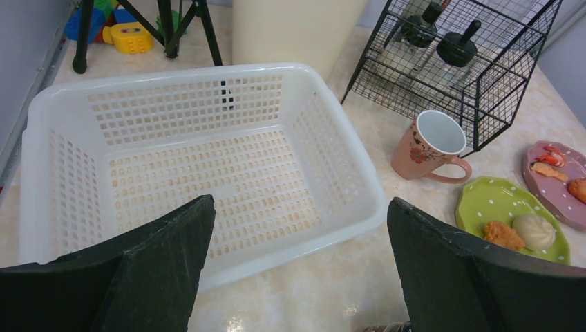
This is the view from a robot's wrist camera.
Question: Which way, and how far, should the hand shift sideways to be centered on the white perforated basket near x=193, y=159? Don't guess: give 'missing' if it isn't shown.
Answer: 6.0 inches to the left

